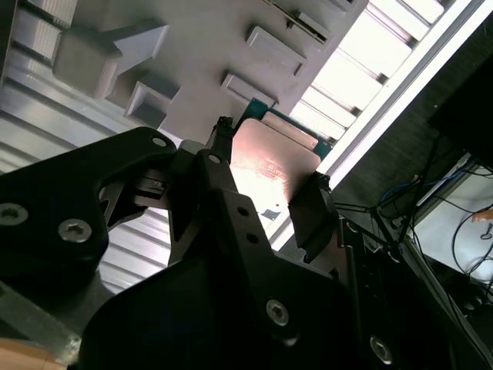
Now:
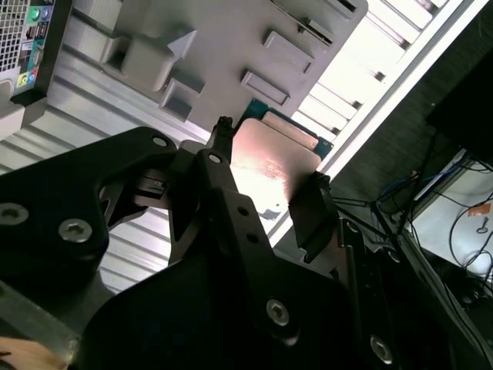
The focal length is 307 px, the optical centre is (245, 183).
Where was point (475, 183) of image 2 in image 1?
[480, 188]
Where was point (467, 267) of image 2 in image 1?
[470, 274]
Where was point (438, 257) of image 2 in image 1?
[440, 264]
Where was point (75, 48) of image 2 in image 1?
[29, 47]
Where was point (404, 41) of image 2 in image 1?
[410, 38]
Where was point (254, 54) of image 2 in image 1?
[237, 53]
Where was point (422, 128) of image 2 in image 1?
[425, 131]
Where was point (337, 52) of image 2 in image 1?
[332, 51]
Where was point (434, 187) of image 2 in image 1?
[437, 192]
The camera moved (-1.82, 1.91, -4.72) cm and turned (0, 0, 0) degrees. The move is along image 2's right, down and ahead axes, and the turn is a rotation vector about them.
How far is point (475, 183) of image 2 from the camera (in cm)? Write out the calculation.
Same point in image 1: (480, 188)
Lens distortion: small
With the camera's turn undone = (480, 188) rotated by (0, 0, 0) degrees = (480, 188)
Parallax in x = 480 − 475 = 5 px, too small to triangulate
Depth ≈ 122.9 cm
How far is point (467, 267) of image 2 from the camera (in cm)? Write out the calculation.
Same point in image 1: (470, 274)
Lens distortion: small
With the camera's turn undone = (470, 274) rotated by (0, 0, 0) degrees = (470, 274)
Parallax in y = 274 − 267 = 7 px, too small to triangulate
Depth ≈ 150.0 cm
